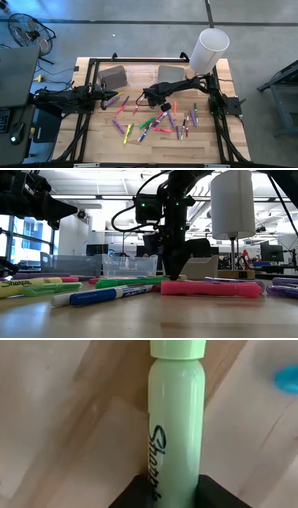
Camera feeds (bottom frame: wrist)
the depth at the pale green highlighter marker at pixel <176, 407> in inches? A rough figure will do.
Somewhere near 3 inches.
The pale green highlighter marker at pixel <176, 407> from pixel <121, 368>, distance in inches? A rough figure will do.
It's about 1 inch.
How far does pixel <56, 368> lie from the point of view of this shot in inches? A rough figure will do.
I'd estimate 4 inches.
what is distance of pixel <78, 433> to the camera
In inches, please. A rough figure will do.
Pixel <78, 433> sits about 4 inches away.
